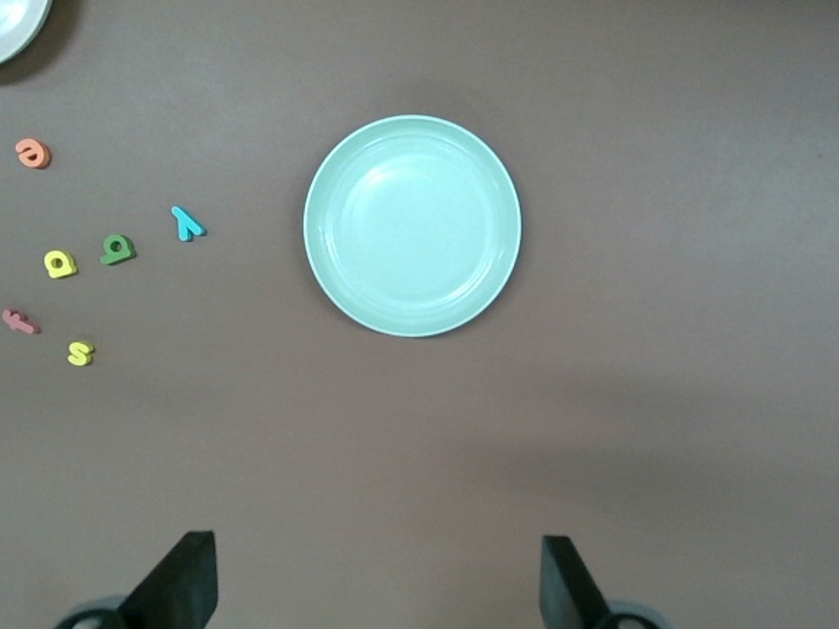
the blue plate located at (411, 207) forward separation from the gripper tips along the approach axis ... 37.6 centimeters
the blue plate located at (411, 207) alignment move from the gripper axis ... right by 0.6 centimeters and up by 14.8 centimeters
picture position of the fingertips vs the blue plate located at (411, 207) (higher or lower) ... lower
